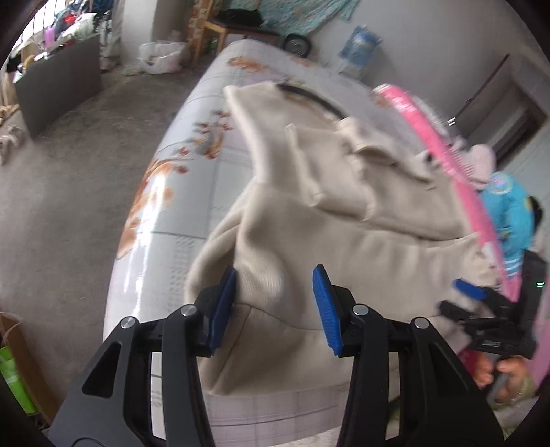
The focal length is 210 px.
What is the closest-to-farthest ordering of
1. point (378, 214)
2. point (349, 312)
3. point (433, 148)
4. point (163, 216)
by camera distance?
point (349, 312) < point (163, 216) < point (378, 214) < point (433, 148)

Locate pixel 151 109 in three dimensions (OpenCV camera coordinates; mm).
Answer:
(-624, -548, 811)

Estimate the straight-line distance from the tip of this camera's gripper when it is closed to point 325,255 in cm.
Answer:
4.4

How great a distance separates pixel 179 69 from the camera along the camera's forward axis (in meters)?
1.040

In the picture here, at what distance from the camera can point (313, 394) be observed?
0.109 m

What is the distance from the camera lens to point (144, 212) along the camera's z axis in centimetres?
14.2

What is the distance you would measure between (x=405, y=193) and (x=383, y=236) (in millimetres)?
117

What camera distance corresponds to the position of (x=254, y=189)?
14.1 cm

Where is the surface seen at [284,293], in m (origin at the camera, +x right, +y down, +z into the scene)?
(0.005, 0.042, 0.114)

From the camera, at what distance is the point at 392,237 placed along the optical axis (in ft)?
0.632

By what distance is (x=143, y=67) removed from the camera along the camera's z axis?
894 millimetres

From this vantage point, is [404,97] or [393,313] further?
[404,97]

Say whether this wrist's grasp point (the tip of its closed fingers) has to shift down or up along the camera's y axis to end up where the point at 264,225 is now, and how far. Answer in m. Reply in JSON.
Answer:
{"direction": "up", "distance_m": 0.031}

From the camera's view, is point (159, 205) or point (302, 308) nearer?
point (302, 308)

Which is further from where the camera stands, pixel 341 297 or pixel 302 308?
pixel 302 308

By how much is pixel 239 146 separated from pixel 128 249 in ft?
0.450

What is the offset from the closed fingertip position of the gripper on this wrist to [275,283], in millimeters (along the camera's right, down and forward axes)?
(0, 1, -16)

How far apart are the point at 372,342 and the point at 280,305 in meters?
0.062

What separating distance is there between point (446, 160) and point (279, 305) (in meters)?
0.666

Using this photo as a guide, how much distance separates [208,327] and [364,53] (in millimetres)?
2019

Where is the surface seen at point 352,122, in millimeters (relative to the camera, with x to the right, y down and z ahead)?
(103, -131, 252)

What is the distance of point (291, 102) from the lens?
249 millimetres

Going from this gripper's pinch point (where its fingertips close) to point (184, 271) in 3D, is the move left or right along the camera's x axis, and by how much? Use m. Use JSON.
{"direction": "left", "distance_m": 0.059}

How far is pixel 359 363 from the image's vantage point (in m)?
0.049

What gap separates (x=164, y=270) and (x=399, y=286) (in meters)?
0.199

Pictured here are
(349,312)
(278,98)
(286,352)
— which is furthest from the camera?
(278,98)

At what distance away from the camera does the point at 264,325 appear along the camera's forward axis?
101 mm
